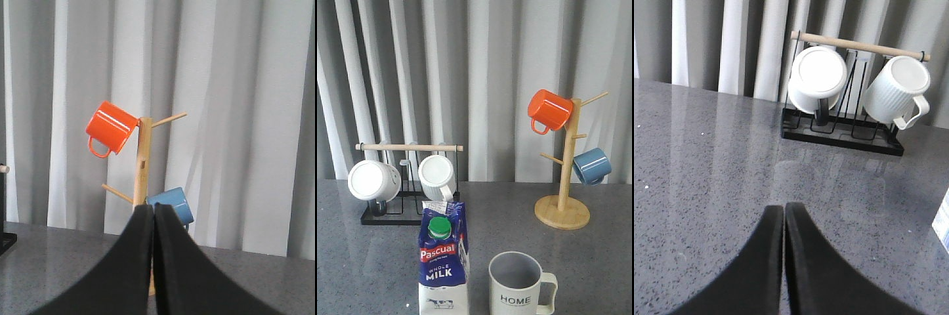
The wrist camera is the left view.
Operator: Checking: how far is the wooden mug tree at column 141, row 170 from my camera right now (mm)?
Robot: Maybe 562mm.
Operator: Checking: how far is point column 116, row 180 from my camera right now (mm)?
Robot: Maybe 738mm.
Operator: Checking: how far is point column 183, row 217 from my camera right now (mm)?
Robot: Maybe 564mm.
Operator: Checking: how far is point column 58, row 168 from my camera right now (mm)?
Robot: Maybe 733mm.
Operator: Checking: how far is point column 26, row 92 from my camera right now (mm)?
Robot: Maybe 712mm.
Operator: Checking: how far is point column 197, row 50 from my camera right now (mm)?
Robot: Maybe 638mm.
